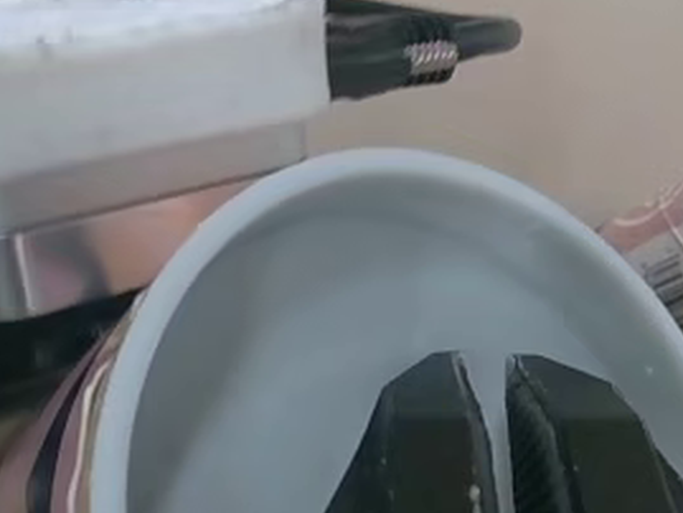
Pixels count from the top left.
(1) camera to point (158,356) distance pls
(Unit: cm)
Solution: Point (158,356) is at a depth of 9.9 centimetres.
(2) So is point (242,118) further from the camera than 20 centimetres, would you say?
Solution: No.
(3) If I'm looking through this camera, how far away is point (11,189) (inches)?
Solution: In camera coordinates, point (11,189) has a depth of 3.8 inches.
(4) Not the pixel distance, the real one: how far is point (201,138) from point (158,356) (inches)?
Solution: Straight-line distance, point (201,138) to point (158,356): 0.9 inches.
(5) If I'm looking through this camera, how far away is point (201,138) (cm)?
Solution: The camera is separated from point (201,138) by 10.2 centimetres.
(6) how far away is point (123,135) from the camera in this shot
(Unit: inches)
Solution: The camera sees point (123,135) at a depth of 3.9 inches.
